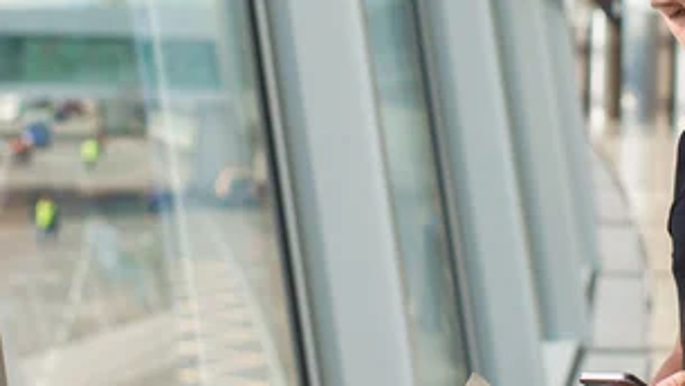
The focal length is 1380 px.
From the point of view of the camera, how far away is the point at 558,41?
12306 mm

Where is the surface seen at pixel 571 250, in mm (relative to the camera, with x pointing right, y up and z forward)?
(1431, -359, 8558)

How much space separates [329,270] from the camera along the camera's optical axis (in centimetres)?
361

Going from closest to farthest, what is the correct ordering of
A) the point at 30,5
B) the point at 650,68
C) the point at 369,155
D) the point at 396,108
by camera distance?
the point at 369,155 < the point at 396,108 < the point at 30,5 < the point at 650,68

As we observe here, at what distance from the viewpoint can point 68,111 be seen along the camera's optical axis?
1513 centimetres

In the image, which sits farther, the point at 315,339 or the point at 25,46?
the point at 25,46

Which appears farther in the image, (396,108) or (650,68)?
(650,68)

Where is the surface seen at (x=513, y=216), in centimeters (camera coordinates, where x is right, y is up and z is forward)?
(78, -11, 627)

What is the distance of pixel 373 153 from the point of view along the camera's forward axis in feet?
11.5

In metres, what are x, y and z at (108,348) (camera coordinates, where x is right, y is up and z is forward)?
(-1.93, -1.29, 11.64)

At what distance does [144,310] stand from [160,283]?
0.90 ft

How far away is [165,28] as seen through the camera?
4283 mm

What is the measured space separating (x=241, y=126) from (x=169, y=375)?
5.43m

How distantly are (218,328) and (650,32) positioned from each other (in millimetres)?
20479

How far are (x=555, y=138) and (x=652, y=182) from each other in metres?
8.37

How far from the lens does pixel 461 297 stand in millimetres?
6188

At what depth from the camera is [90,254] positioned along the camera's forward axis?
16.5m

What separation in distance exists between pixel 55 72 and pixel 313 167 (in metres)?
9.87

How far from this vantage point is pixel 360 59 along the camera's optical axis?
139 inches

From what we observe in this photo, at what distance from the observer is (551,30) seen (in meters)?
11.8

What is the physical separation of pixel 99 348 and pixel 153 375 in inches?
67.5

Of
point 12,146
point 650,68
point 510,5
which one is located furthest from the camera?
point 650,68

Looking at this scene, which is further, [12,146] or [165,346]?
[12,146]
